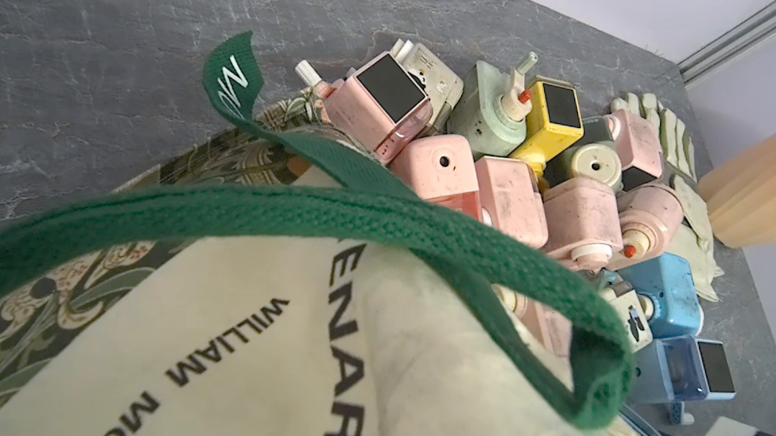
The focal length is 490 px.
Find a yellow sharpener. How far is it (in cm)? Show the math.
Position in the image: (551, 121)
Edge pixels: (525, 122), (580, 138)
Size in the image = sqrt((580 - 525)**2 + (138 - 122)**2) = 57 px
Physical size ~ 5.3 cm
Distance = focal length * physical size / size in the image = 490 * 5.3 / 57 = 45.6 cm
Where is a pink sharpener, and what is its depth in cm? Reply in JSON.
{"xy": [513, 209], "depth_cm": 40.0}
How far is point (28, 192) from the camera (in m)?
0.299
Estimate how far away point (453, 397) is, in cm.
8.2
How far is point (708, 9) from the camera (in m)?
0.760
